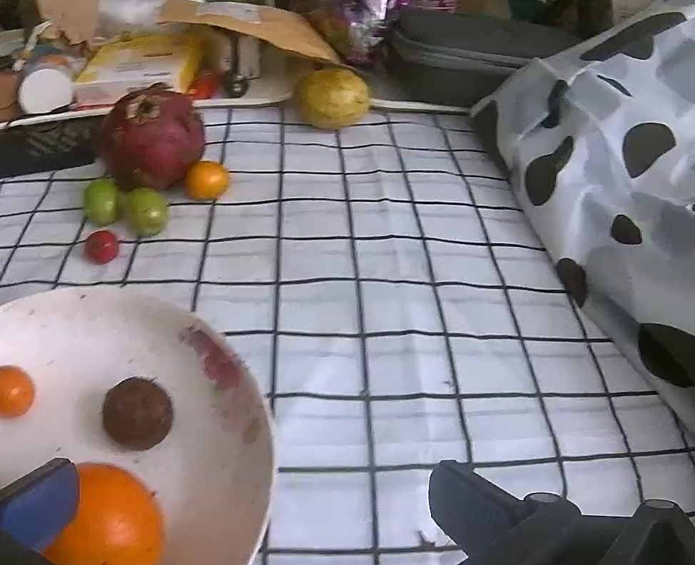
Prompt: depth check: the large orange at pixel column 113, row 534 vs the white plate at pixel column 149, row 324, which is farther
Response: The white plate.

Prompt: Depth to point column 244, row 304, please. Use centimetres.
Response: 29.9 cm.

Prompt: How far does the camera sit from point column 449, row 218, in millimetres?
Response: 368 mm.

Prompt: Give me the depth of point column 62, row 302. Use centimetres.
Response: 25.2 cm.

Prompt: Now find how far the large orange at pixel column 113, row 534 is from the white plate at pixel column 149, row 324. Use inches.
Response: 4.8 in.

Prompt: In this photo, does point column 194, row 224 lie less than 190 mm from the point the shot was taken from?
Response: No.

